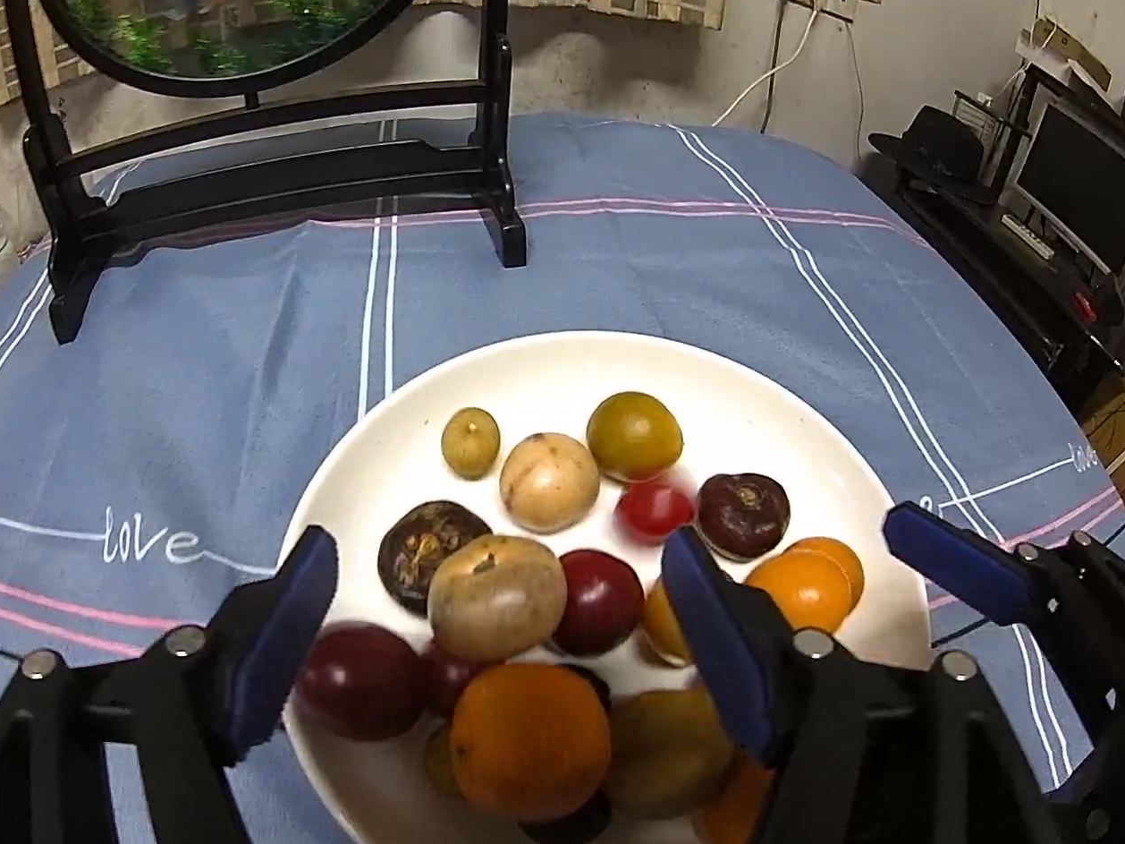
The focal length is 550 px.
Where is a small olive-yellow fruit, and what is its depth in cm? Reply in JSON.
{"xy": [471, 443], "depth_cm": 22.8}
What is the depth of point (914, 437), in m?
0.25
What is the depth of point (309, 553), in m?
0.10
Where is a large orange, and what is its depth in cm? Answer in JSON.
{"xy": [529, 743], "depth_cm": 11.0}
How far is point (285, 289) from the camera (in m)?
0.33
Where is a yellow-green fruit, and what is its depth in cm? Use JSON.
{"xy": [632, 436], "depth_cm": 21.8}
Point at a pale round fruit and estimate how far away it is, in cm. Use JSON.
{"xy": [550, 483], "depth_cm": 20.8}
